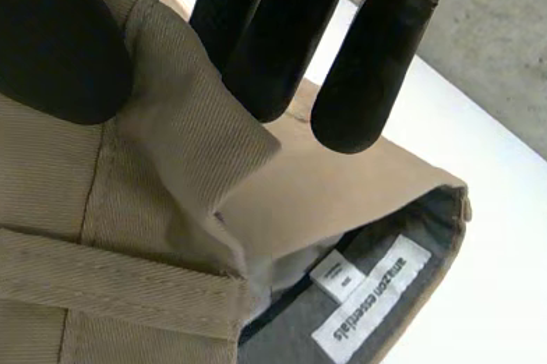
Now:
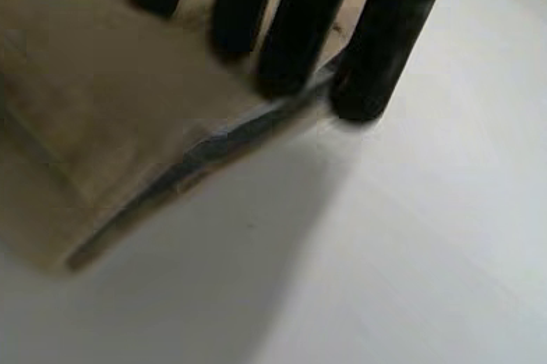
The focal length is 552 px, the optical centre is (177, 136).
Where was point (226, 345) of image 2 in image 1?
out of view
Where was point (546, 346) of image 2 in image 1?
out of view
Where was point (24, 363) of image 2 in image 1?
out of view
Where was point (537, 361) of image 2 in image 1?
out of view
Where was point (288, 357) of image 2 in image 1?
out of view
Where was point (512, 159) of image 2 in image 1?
out of view
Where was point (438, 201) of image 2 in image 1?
out of view
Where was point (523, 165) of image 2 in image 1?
out of view
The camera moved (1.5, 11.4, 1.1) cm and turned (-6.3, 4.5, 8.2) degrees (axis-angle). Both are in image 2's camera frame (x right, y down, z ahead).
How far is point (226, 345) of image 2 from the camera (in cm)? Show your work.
Same point in image 1: out of view, so can't triangulate
Depth by eye ≈ 11.6 cm
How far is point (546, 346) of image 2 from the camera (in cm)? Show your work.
Same point in image 1: out of view, so can't triangulate
Depth by eye ≈ 15.7 cm
